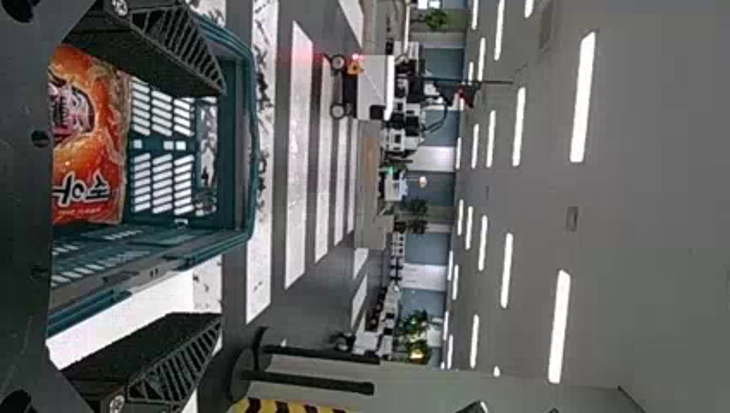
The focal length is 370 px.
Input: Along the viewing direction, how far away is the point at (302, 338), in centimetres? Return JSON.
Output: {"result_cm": 383}
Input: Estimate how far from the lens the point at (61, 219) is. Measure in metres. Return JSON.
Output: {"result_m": 0.32}
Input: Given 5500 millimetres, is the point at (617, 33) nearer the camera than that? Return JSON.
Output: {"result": true}
